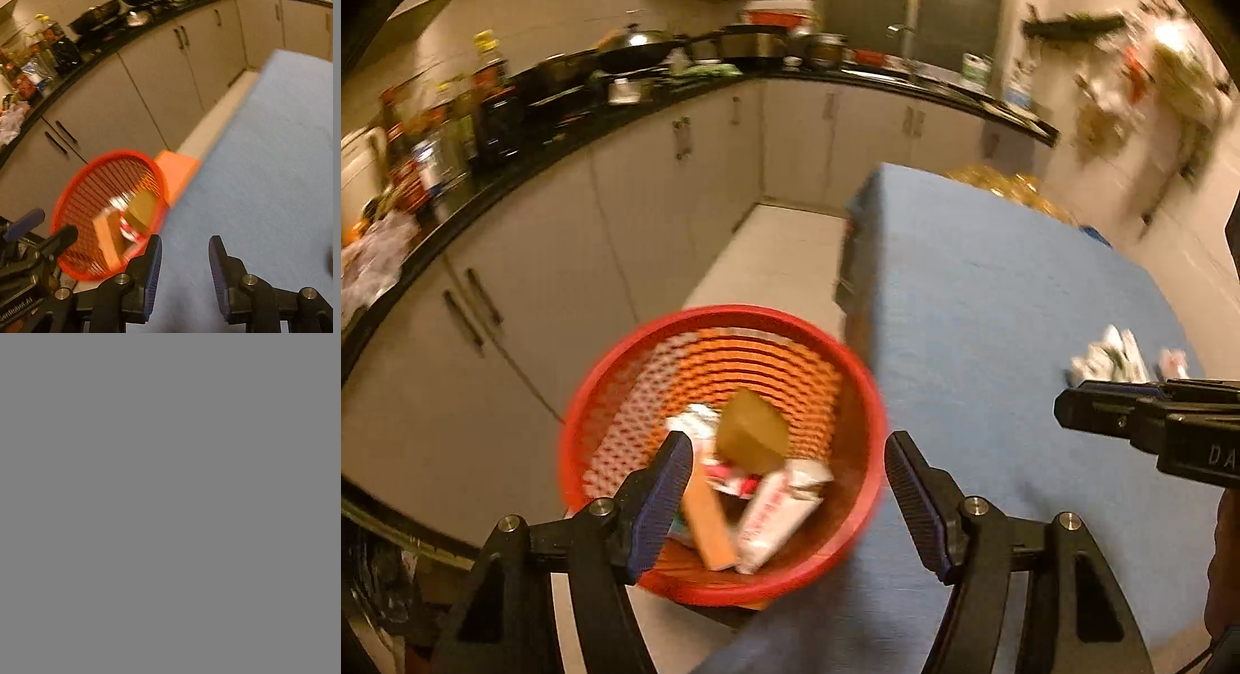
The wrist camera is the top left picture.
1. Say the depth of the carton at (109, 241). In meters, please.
About 0.302 meters from the camera.
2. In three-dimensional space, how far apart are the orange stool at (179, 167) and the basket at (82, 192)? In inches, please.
About 9.7 inches.
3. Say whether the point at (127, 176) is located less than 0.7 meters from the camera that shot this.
Yes
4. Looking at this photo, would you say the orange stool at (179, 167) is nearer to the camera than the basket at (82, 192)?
No
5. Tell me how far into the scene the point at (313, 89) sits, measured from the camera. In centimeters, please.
The depth is 27.9 centimeters.
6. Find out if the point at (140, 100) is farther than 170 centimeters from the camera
No
